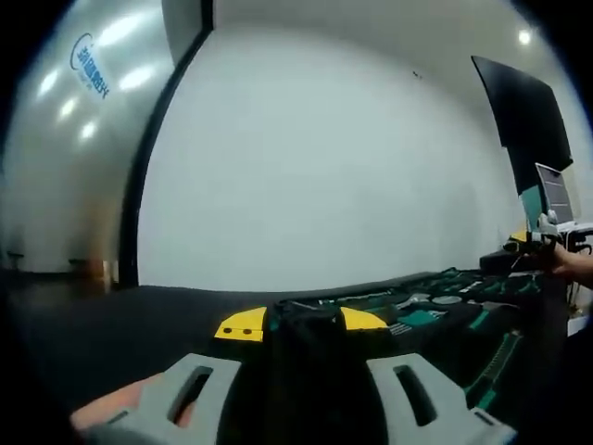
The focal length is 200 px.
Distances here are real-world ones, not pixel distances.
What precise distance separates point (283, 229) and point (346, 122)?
550mm

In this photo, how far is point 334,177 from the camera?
2.390 feet

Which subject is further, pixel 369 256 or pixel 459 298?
pixel 369 256

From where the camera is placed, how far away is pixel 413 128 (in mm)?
907

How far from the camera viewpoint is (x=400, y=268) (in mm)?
752

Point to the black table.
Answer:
(138, 315)

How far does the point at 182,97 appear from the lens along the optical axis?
624mm

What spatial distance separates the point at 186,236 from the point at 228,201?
0.612 feet

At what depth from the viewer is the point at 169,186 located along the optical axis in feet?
1.883

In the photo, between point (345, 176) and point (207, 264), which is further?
point (345, 176)

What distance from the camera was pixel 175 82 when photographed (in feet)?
1.992

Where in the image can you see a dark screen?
[527, 120]

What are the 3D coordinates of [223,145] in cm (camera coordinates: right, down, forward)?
(-28.4, -28.3, 64.4)

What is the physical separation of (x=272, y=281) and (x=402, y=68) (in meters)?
1.735

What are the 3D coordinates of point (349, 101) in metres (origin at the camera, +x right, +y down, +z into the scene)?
(0.238, -0.592, 0.815)

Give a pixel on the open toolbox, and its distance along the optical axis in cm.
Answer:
(435, 311), 20.3 cm

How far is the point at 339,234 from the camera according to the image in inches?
27.63

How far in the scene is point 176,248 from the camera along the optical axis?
55.6cm

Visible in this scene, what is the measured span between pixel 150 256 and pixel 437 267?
125.9 cm

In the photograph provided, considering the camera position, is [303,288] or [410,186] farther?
[410,186]
